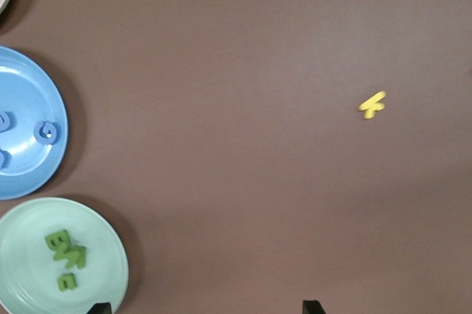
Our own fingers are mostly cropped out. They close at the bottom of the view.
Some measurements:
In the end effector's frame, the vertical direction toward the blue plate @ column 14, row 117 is up.
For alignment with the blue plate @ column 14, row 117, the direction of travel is left.
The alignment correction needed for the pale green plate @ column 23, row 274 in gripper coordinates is 286 millimetres to the left and 99 millimetres down.
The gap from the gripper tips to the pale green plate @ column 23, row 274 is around 420 millimetres.
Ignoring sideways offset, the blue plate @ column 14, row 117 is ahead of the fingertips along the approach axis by 284 millimetres.
